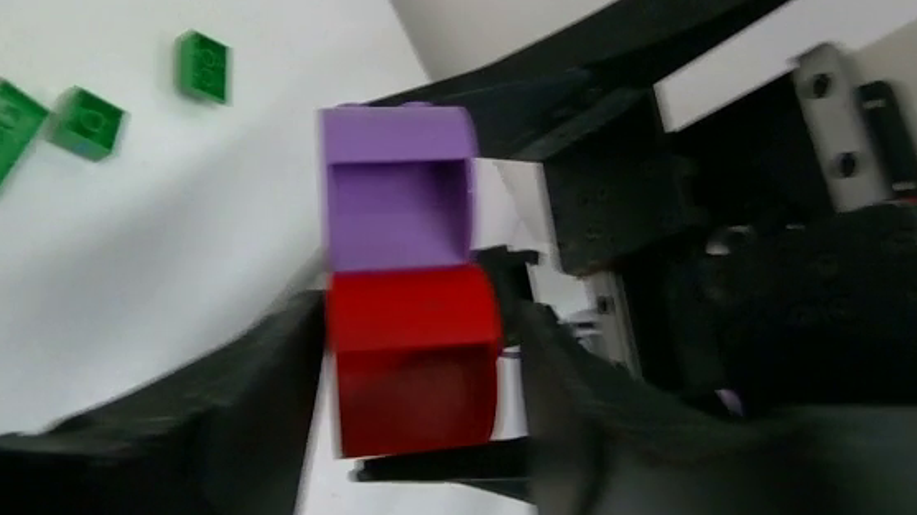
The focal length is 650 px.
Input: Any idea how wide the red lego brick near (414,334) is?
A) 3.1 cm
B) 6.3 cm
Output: A
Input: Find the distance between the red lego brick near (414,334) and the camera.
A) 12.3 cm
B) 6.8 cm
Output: A
